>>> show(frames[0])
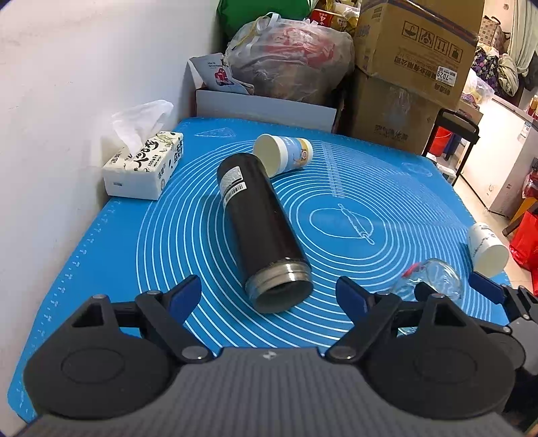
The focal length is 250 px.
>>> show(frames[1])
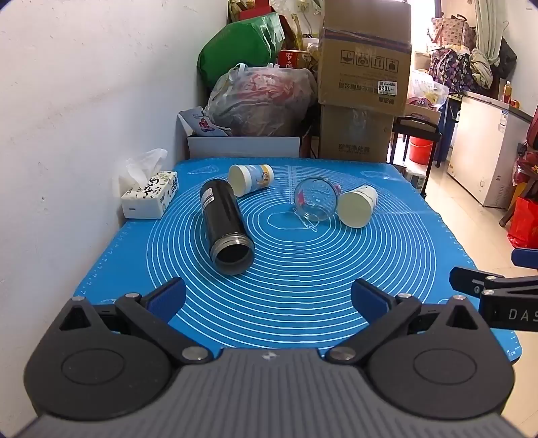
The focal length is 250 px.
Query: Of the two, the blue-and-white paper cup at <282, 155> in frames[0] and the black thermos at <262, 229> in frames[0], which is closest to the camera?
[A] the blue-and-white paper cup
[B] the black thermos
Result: [B] the black thermos
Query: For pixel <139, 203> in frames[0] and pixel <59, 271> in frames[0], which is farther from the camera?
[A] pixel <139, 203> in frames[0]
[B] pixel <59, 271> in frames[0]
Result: [A] pixel <139, 203> in frames[0]
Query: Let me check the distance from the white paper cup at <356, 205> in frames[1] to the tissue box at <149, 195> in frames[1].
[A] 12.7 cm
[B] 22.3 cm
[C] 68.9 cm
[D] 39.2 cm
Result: [D] 39.2 cm
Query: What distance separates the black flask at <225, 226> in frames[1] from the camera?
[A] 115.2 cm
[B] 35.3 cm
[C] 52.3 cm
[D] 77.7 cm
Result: [B] 35.3 cm
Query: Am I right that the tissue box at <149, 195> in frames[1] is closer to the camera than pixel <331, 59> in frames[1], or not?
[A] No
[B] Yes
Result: [B] Yes
